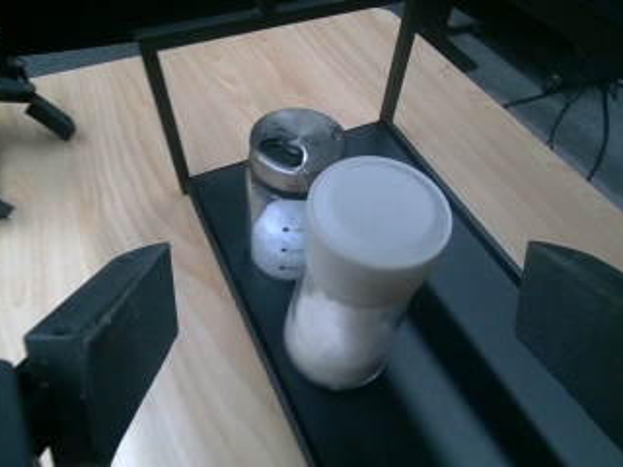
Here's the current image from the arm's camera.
Prompt: Camera-to-spot at (600, 141) range in mm?
Response: 1533 mm

Prompt: At what distance from the camera does the spot at (285, 215) appear in mm?
Response: 243 mm

Prompt: Camera-to-spot at (528, 292) range in mm?
Response: 94 mm

Prompt: depth from camera for the spot at (440, 376)
(in mm)
Response: 265 mm

Prompt: In this photo, does the spot at (542, 104) lie less than 3100 mm from the point the shot was taken from? Yes or no?
Response: yes

Prompt: Find the depth of the spot at (423, 401). (in mm)
Response: 255 mm

Prompt: How much distance separates the camera from the spot at (405, 109) in mm?
Response: 443 mm

Prompt: Distance of the spot at (423, 401) relative to the spot at (405, 109) in mm?
Response: 299 mm

